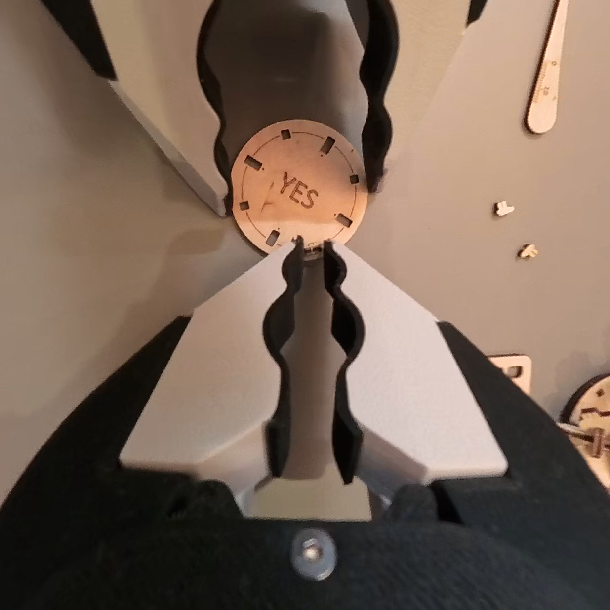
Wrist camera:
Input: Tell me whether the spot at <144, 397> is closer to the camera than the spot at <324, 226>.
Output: yes
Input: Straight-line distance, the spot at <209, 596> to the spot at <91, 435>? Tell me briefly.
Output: Approximately 35 mm.
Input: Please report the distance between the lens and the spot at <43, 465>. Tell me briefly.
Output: Looks like 67 mm.
